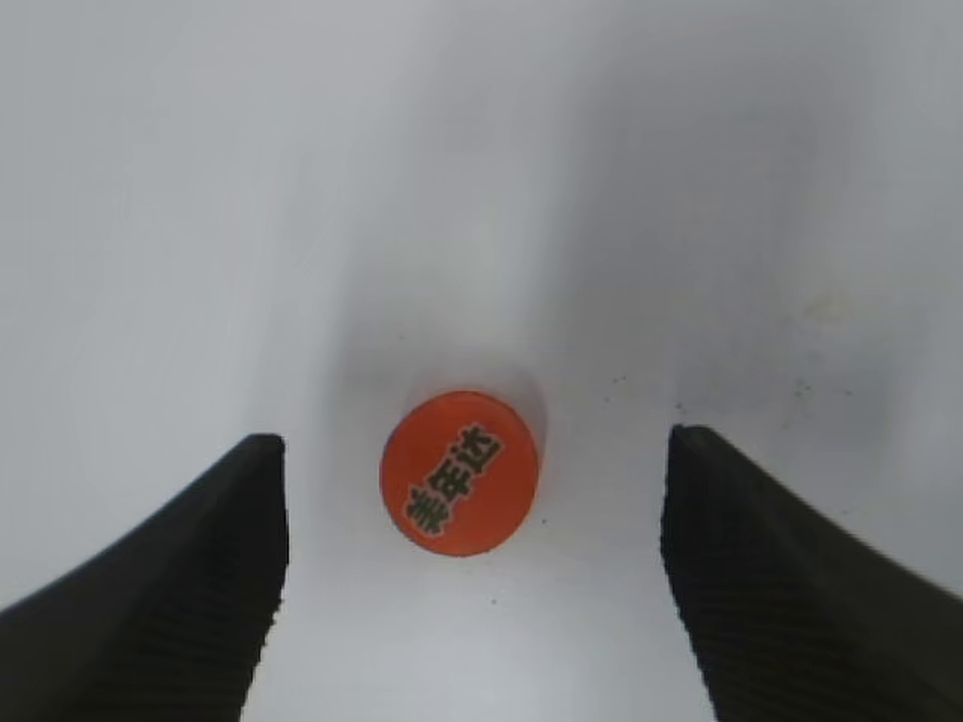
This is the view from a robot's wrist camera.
**Give the depth of the cap at (x=459, y=471) relative to the camera. (in metres) Reply in plain English.**
The cap at (x=459, y=471) appears at a camera distance of 0.140 metres.

**how far left or right do the fingers have to go to be in line with the cap at (x=459, y=471)
(in metres) Reply in plain English.**
The left/right displacement of the cap at (x=459, y=471) relative to the tool tip is 0.003 metres to the left.

